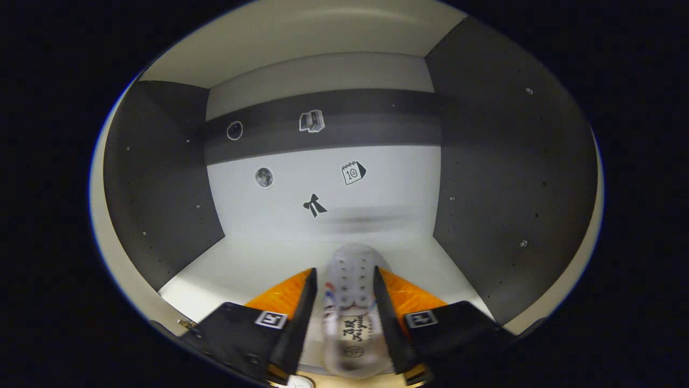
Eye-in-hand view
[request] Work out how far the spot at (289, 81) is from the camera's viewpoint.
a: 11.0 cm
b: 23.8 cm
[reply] b
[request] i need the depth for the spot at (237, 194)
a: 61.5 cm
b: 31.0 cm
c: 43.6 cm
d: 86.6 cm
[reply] b
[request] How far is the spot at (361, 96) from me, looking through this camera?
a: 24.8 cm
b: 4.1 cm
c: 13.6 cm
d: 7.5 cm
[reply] a
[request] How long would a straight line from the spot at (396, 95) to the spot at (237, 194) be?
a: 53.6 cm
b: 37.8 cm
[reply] b
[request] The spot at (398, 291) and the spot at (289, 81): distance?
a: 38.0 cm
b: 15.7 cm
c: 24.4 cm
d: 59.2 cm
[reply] a
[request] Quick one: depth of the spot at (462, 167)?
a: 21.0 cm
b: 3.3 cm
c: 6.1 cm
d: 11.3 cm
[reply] a
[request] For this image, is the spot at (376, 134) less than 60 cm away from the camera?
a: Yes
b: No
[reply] a
